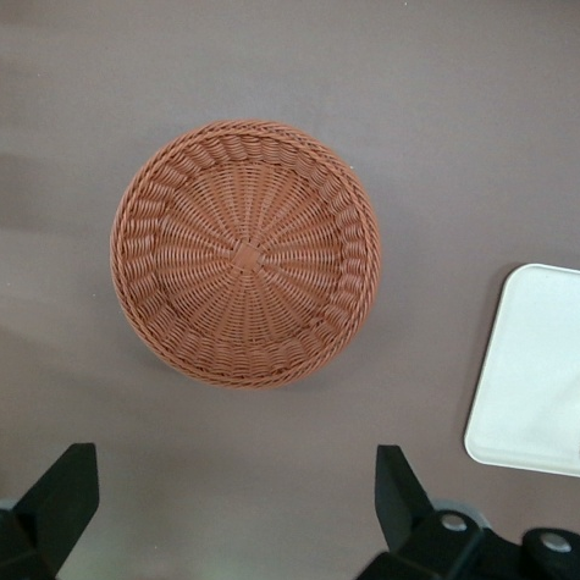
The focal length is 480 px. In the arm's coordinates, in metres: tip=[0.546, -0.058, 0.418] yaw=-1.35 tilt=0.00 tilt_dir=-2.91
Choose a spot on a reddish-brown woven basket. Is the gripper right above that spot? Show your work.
Reddish-brown woven basket: at (247, 252)
Where the gripper would land: (263, 286)
Offset right in the image ~ -0.017 m
Offset up in the image ~ 0.041 m
Image right, in the arm's axes = (cos(yaw), sin(yaw)) = (cos(-1.35), sin(-1.35)) = (0.219, -0.976)
Image up, in the arm's axes = (-sin(yaw), cos(yaw)) = (0.976, 0.219)
Move = offset right * image right + offset up * image up = -0.017 * (0.219, -0.976) + 0.041 * (0.976, 0.219) = (0.036, 0.026) m
New position = tip + move = (0.546, -0.058) + (0.036, 0.026) = (0.582, -0.032) m
Length of the move = sqrt(0.036**2 + 0.026**2) = 0.044 m
Lined up (within 0.02 m)? 0.044 >= 0.02, so no
